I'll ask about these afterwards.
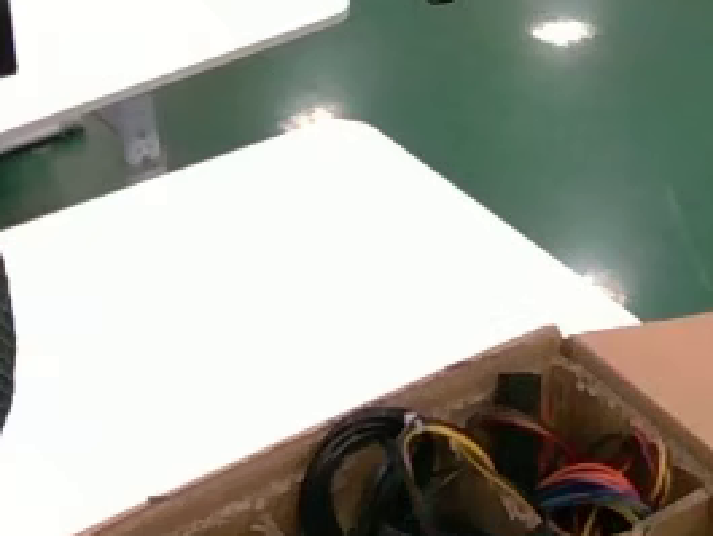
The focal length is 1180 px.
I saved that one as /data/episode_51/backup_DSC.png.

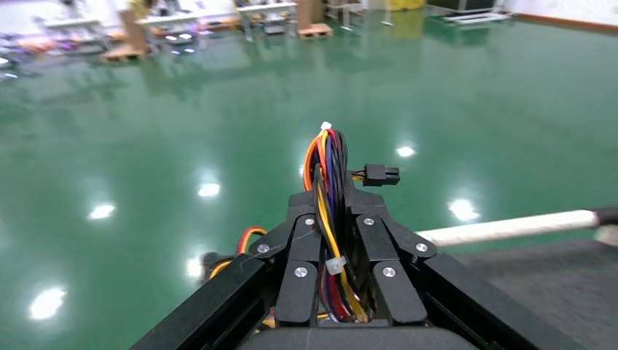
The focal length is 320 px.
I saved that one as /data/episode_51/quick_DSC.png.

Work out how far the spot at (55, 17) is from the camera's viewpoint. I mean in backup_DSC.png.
147 centimetres.
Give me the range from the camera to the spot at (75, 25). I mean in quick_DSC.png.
599 centimetres, roughly.
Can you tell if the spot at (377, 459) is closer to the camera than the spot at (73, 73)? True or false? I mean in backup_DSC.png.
true
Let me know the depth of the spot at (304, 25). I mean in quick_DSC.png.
718 centimetres.
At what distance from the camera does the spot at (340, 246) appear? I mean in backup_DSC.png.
It's about 96 centimetres away.
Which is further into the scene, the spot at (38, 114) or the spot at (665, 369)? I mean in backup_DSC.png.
The more distant is the spot at (38, 114).
